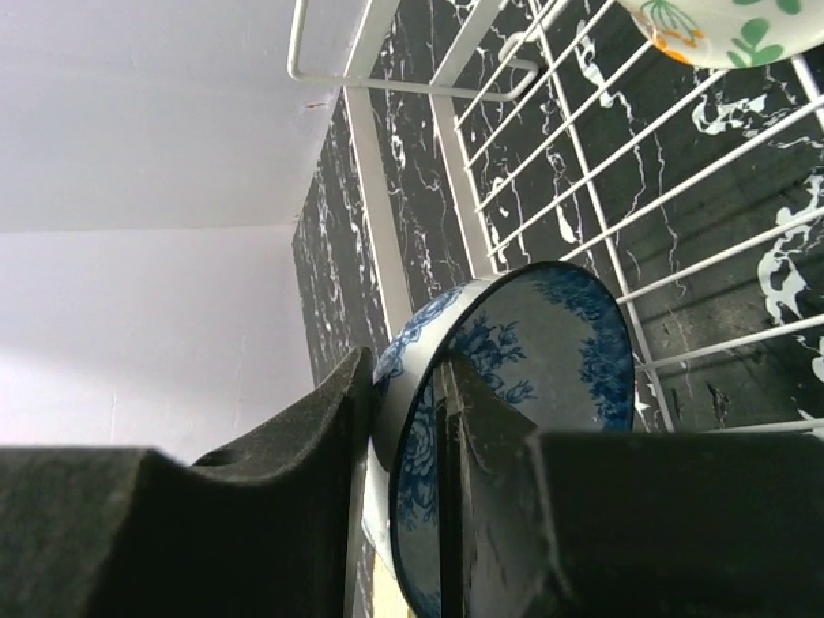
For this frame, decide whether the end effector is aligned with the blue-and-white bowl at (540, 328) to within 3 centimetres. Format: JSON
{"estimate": false}
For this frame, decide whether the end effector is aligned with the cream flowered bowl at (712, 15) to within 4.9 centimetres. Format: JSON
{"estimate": false}
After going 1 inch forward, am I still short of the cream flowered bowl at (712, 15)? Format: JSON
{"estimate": true}
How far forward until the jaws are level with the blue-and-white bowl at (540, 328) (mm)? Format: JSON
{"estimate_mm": 25}
